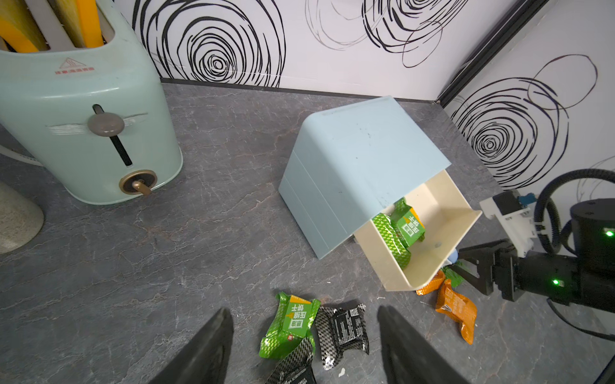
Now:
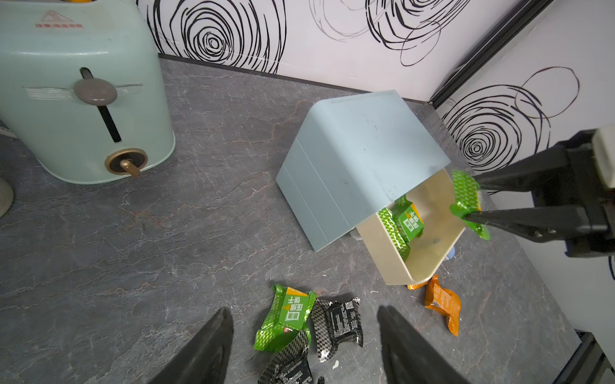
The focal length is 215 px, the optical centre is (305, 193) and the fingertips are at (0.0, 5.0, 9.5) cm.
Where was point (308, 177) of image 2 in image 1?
[306, 187]
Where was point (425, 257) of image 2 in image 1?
[428, 262]
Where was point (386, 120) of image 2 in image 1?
[380, 126]
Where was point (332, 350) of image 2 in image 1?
[337, 358]
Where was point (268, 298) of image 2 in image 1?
[272, 306]
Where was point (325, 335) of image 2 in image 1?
[329, 342]
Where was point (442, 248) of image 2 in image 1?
[443, 252]
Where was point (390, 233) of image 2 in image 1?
[388, 239]
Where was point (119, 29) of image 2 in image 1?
[125, 67]
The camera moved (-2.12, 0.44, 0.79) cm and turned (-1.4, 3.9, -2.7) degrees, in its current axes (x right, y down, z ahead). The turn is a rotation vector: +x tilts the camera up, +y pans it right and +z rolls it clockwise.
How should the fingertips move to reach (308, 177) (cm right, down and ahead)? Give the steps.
In image 1: (306, 187)
Lens distortion: small
Corrected for the turn = (306, 187) rotated by (1.4, -3.9, 2.7) degrees = (292, 181)
Parallax in x = 292 - 308 = -16 px
Pixels from centre = 292 - 305 = -13 px
Depth = (focal length · move right - pixels from centre · move ahead) / parallax = (215 · (-2.12) - (-13) · 0.79) / (-16) = (-455.8 - (-10.27)) / (-16) = -445.53 / (-16) = 27.8 cm
Right of the camera ≈ 0.4 cm
Down from the camera ≈ -1.9 cm
From the fingertips = (right, down, depth) - fingertips = (0.4, -1.9, 27.8) - (0.0, 5.0, 9.5) = (0.4, -6.9, 18.3) cm
Would the fingertips close on that exact spot? no
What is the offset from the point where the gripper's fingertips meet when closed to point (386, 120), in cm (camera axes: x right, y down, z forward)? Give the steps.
In image 1: (380, 126)
Lens distortion: small
Corrected for the turn = (380, 126) rotated by (1.4, -3.9, 2.7) degrees = (368, 125)
Parallax in x = 368 - 386 = -18 px
Pixels from centre = 368 - 305 = 63 px
Depth = (focal length · move right - pixels from centre · move ahead) / parallax = (215 · (-2.12) - 63 · 0.79) / (-18) = (-455.8 - 49.77) / (-18) = -505.57 / (-18) = 28.1 cm
Right of the camera ≈ 10.6 cm
Down from the camera ≈ -9.0 cm
From the fingertips = (right, down, depth) - fingertips = (10.6, -9.0, 28.1) - (0.0, 5.0, 9.5) = (10.6, -14.0, 18.6) cm
Would the fingertips close on that exact spot? no
